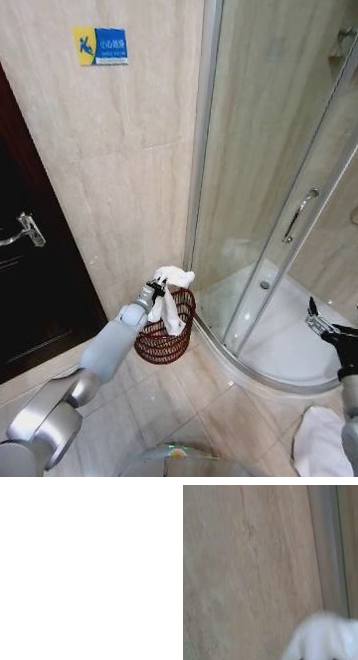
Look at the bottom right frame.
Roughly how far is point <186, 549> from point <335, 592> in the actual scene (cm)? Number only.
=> 26.7
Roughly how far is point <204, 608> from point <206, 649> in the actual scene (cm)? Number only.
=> 3.5
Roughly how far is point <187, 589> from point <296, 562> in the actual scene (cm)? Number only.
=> 18.2
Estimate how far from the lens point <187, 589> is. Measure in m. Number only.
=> 0.244
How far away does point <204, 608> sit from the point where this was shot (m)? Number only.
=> 0.258
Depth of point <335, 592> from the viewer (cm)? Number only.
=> 40.5
